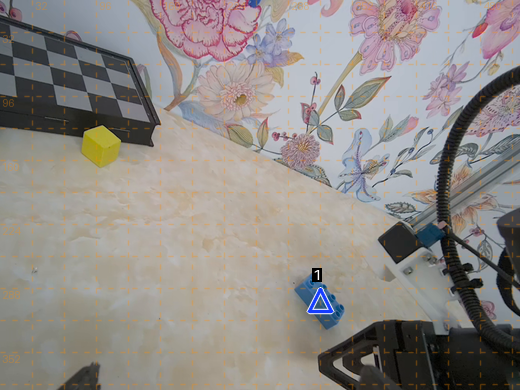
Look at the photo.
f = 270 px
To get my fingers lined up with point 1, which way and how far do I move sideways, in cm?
11.8 cm right.
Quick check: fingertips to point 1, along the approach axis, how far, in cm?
20.8 cm.
